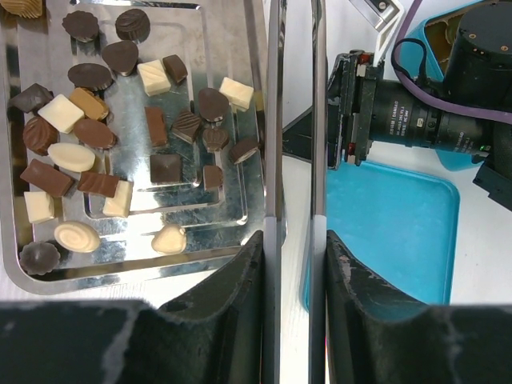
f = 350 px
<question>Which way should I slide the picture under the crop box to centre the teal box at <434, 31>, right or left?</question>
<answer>left</answer>
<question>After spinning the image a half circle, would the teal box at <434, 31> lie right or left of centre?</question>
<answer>left</answer>
